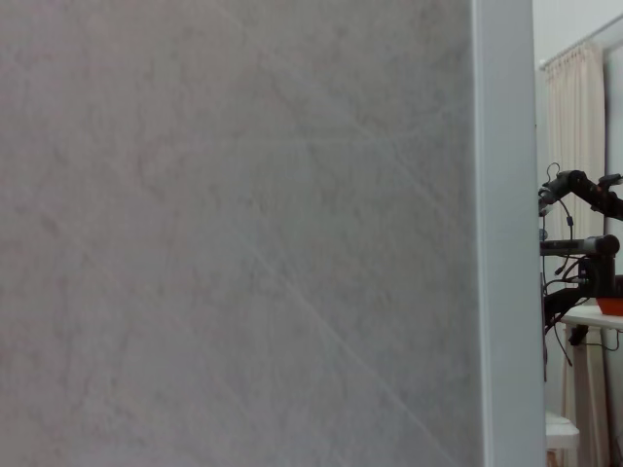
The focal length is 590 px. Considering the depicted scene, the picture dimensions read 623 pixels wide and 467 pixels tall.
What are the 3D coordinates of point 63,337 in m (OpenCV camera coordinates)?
(-0.215, 0.087, 0.504)

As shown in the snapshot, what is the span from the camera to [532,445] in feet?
1.803

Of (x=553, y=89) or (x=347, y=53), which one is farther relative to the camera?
(x=553, y=89)

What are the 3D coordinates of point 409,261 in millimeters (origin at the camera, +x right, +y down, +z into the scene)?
(84, 24, 544)

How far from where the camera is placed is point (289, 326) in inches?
20.79

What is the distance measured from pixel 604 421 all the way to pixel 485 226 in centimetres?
195.3

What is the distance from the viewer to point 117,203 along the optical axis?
0.514m

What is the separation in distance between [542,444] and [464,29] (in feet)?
1.297

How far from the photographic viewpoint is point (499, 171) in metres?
0.556

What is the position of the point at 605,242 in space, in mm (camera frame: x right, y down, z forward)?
(739, 20, 1529)

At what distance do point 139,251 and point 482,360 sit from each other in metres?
0.326

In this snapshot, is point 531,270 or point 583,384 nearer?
point 531,270

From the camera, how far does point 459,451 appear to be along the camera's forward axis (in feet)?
1.798

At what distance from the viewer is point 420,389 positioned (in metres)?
0.543

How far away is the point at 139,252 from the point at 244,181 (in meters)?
0.110

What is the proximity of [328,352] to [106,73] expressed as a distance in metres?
0.315

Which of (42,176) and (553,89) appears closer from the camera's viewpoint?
(42,176)

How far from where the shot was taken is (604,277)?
1.546 metres

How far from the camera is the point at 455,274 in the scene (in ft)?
1.805

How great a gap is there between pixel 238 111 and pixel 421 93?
17.2cm

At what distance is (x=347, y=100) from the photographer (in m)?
0.544
